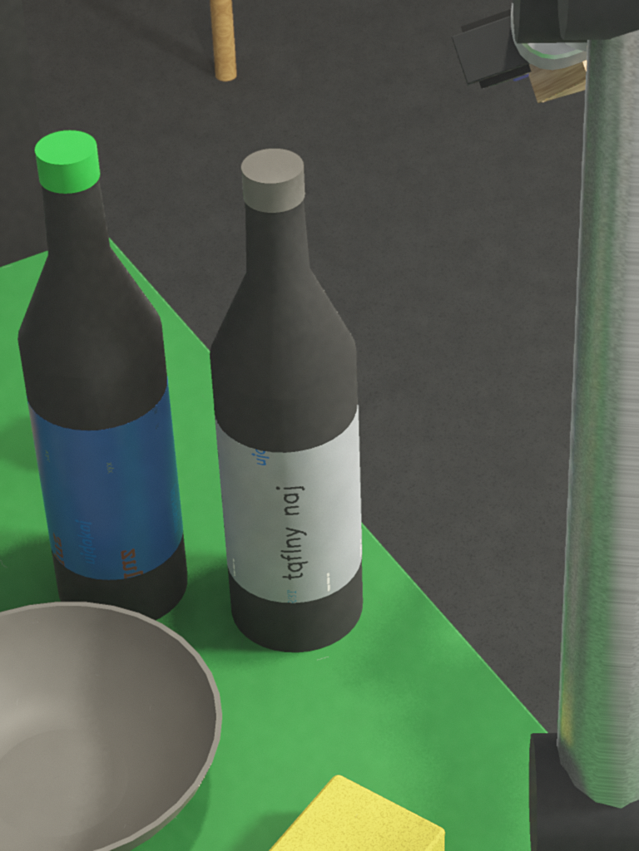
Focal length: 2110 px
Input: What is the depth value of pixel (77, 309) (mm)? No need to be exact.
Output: 1068
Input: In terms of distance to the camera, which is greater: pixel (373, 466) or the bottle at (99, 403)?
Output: pixel (373, 466)
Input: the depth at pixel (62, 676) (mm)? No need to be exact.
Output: 1152
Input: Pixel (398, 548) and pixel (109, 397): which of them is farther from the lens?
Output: pixel (398, 548)
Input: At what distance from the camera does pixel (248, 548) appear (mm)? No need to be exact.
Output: 1139
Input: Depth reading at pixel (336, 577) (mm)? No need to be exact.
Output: 1155
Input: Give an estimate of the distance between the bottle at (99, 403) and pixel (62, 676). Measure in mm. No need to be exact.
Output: 163
